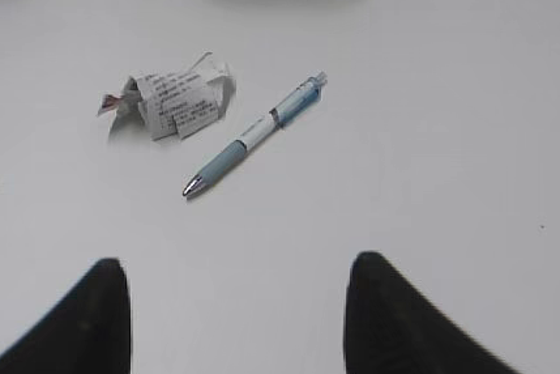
Which direction and how far sideways to align the fingertips with the paper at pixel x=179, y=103? Give it in centimetres.
3.5 cm left.
please estimate depth for the paper
Give it in centimetres.
Approx. 42.1 cm.
